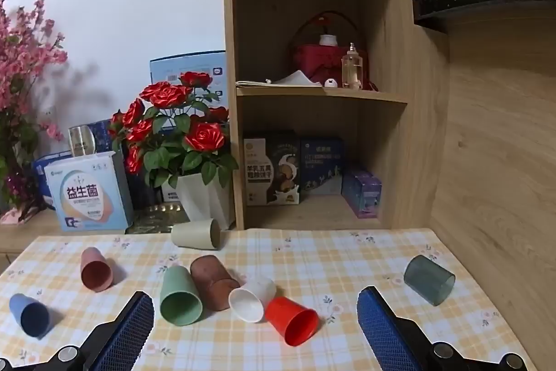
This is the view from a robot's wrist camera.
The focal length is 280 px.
Would a person carrying the red cup at column 284, row 316 over to the blue cup at column 30, row 314 have to move it toward the right or the left side of the photo?
(A) right
(B) left
(B) left
Can you tell me if the red cup at column 284, row 316 is too wide for a gripper that opens to 0.11 m?
(A) Yes
(B) No
(B) No
